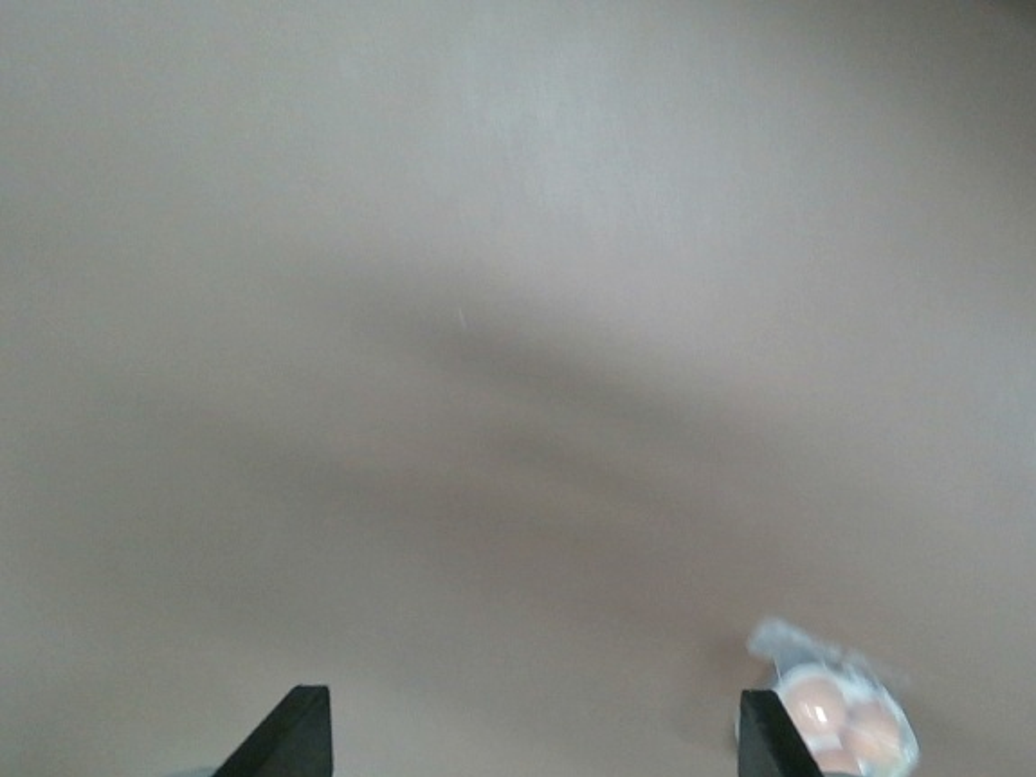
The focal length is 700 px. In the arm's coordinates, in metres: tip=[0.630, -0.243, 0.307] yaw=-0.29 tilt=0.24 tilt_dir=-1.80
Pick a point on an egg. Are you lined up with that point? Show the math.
Egg: pixel (815, 702)
Going straight down, the gripper lands at: (558, 379)
Gap right in the picture ≈ 0.174 m
Gap up in the picture ≈ -0.224 m
Picture right, in the arm's axes = (cos(yaw), sin(yaw)) = (cos(-0.29), sin(-0.29)) = (0.958, -0.286)
Picture up, in the arm's axes = (-sin(yaw), cos(yaw)) = (0.286, 0.958)
Move = gap right × picture right + gap up × picture up = 0.174 × (0.958, -0.286) + (-0.224) × (0.286, 0.958) = (0.103, -0.264) m
Target = tip + move = (0.630, -0.243) + (0.103, -0.264) = (0.733, -0.507) m
Distance to move = √(0.103² + (-0.264)²) = 0.283 m
Lined up (within 0.02 m)? 0.283 ≥ 0.02, so no
